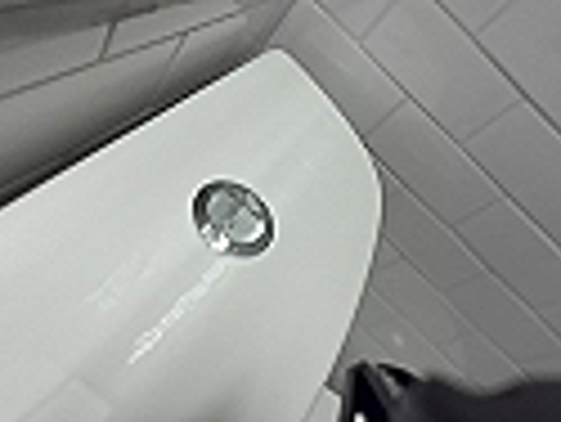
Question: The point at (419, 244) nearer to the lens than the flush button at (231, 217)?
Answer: no

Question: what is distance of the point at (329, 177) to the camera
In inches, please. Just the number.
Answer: 13.9

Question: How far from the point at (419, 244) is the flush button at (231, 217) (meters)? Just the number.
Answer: 0.335

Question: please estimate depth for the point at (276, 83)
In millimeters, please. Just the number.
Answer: 393

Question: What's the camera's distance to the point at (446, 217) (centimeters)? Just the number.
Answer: 48.5

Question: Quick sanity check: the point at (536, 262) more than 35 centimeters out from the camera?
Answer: yes

